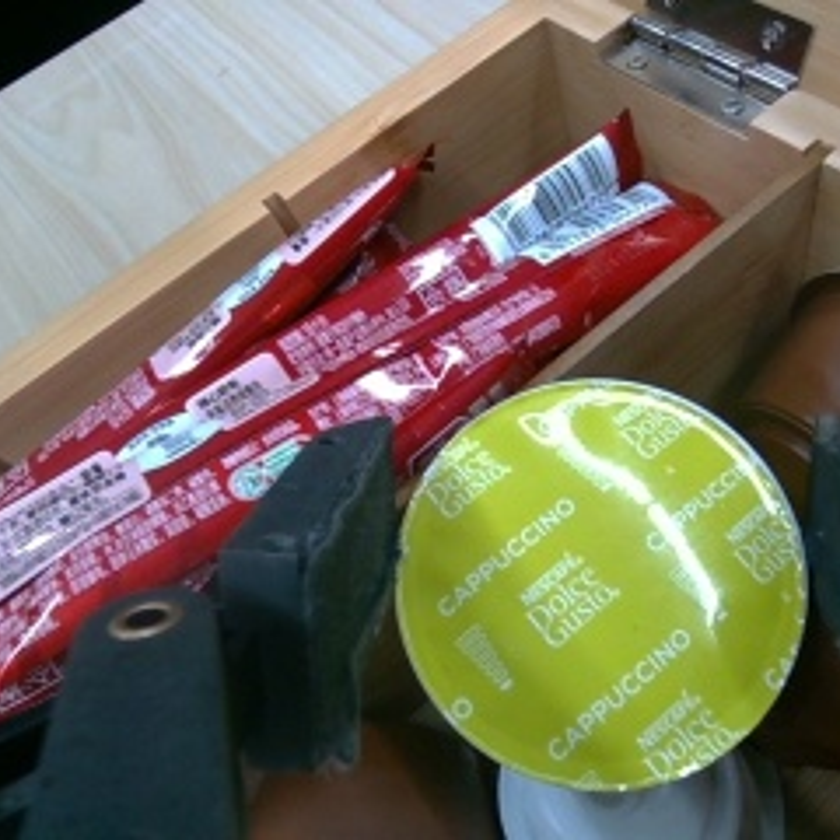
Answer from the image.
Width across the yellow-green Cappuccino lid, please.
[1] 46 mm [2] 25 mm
[1]

